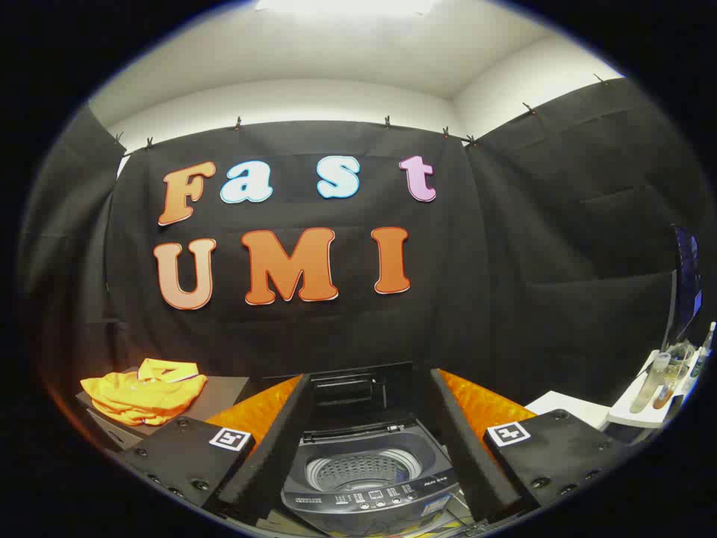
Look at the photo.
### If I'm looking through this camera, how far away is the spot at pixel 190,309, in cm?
~85.8 centimeters

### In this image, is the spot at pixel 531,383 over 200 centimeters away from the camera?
No

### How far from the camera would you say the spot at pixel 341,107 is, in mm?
~1156 millimeters

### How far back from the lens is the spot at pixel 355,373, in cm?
~53.9 centimeters

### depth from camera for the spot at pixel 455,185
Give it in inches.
~46.7 inches

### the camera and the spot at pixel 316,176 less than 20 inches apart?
No

